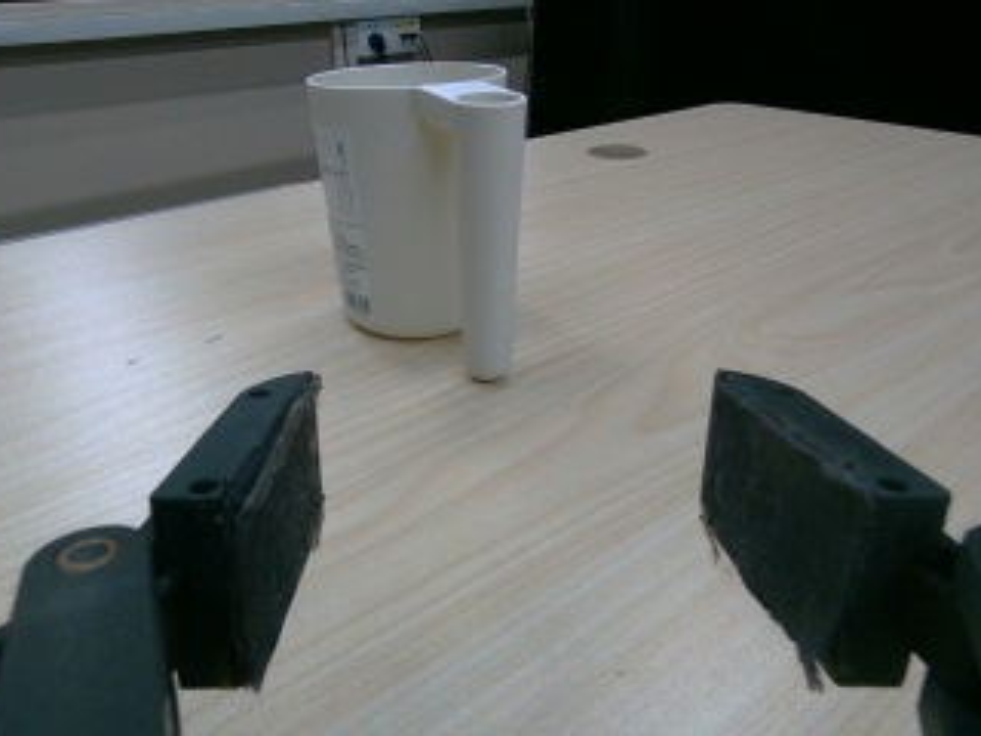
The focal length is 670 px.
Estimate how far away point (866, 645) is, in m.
0.070
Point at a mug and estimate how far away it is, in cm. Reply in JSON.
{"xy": [409, 200], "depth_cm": 23.6}
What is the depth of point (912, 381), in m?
0.235
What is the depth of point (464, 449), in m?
0.209
